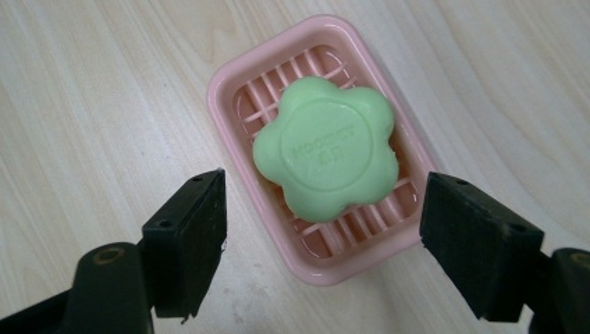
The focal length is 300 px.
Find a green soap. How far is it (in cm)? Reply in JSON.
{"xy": [324, 148], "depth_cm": 12.5}
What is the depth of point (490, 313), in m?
0.069
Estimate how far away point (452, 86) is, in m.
0.172
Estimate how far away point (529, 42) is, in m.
0.169
